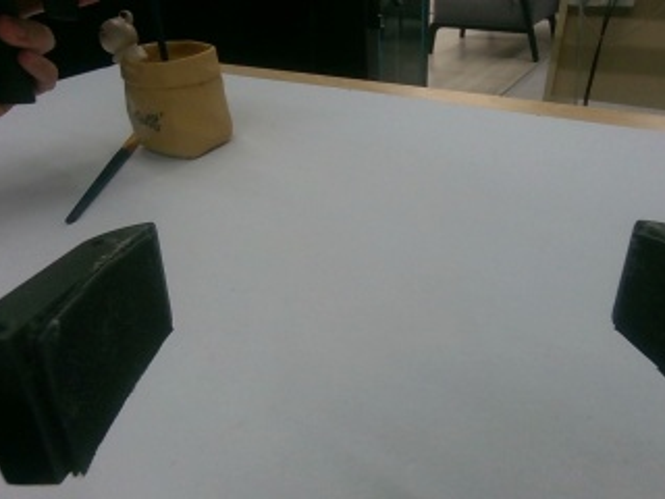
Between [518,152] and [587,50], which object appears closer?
[518,152]

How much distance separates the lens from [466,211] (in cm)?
27.9

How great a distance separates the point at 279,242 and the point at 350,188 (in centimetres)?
7.4

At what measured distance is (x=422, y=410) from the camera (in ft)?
0.554

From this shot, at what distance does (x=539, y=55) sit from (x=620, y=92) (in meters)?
2.072

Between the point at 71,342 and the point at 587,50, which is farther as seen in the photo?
the point at 587,50

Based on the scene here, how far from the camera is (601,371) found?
17.3cm

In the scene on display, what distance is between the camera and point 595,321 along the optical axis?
194 millimetres

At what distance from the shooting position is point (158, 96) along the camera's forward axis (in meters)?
0.351

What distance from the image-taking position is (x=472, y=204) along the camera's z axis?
0.285m

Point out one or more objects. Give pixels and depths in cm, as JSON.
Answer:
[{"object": "small yellow pot", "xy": [175, 98], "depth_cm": 35.1}]

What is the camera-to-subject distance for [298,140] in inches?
15.54

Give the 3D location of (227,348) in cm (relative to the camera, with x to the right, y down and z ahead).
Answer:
(-4.7, 4.4, 20.6)

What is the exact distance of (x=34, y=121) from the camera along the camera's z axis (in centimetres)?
49.9

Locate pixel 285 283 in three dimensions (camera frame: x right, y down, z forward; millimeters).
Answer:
(-24, 18, 239)

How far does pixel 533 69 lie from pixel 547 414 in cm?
320.6

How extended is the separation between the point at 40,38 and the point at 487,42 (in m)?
3.866

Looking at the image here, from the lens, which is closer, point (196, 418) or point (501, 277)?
point (196, 418)
